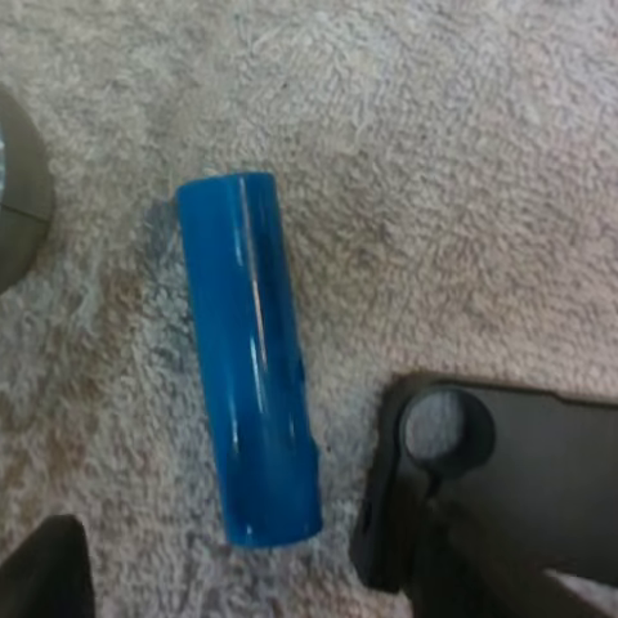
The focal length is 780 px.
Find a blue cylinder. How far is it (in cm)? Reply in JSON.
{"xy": [252, 379], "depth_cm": 13.5}
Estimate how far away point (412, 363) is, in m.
0.15
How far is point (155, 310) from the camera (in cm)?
15.0
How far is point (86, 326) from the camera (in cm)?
14.9
